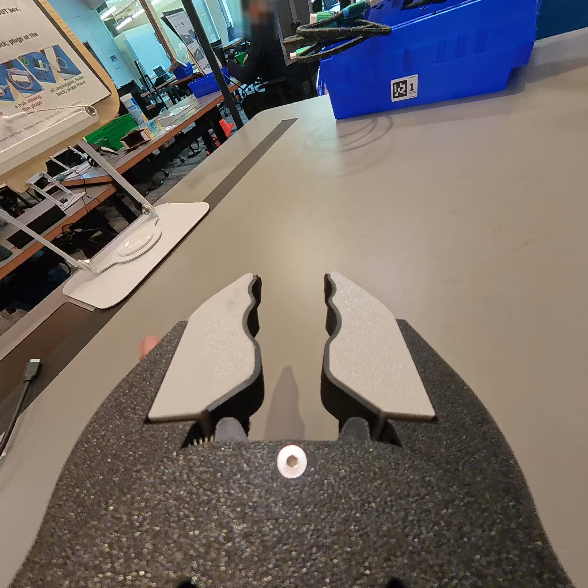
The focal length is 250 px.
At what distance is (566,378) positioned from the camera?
5.32 inches

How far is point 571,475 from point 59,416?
36.4cm

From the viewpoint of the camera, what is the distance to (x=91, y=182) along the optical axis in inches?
56.10

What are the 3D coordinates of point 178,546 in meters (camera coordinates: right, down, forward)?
(-0.019, 0.041, 0.040)

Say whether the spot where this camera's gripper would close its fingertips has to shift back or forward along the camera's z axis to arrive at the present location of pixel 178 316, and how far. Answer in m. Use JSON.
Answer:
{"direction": "forward", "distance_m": 0.122}

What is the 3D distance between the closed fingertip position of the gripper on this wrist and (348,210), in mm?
184

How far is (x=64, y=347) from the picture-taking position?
29.3 cm

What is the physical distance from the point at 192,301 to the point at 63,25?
42.3cm

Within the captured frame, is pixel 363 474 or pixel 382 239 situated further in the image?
pixel 382 239

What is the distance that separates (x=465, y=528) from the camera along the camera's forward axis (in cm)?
4.1

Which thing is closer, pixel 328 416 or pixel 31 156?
pixel 328 416

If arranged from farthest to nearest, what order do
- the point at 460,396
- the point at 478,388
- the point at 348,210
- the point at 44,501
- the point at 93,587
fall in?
the point at 348,210, the point at 44,501, the point at 478,388, the point at 460,396, the point at 93,587

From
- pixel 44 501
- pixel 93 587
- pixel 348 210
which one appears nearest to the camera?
pixel 93 587

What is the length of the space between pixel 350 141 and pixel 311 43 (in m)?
0.15

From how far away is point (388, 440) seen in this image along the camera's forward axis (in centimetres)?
6.2

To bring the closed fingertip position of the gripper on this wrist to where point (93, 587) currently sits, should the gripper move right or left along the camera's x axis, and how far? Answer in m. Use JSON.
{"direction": "left", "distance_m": 0.029}

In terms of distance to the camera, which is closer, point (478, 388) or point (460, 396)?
point (460, 396)

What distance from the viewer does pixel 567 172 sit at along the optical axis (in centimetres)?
22.5

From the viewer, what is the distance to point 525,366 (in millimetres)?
144

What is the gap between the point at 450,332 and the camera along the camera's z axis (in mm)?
170

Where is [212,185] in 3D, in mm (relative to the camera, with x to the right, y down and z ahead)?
(-157, -209, 473)

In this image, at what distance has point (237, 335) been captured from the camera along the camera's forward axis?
0.09 meters

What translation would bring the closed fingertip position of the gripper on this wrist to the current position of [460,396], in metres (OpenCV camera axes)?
(0.045, 0.038, -0.078)

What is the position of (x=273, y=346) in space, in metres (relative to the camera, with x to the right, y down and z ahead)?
(-0.017, 0.044, 0.206)

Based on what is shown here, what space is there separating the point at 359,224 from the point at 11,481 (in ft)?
1.26

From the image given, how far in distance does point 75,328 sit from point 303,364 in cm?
30.7

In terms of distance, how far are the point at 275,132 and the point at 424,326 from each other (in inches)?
22.17
